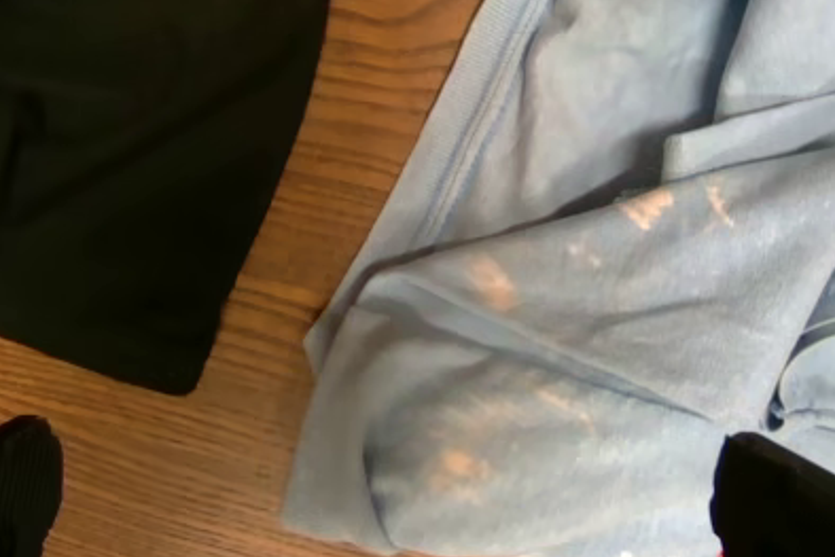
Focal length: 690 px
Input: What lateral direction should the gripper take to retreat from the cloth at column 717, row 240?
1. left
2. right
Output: 1. left
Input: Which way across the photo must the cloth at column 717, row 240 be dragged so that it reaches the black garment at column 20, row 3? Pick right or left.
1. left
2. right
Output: 1. left
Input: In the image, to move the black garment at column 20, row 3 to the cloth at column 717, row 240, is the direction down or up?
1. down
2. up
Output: 1. down
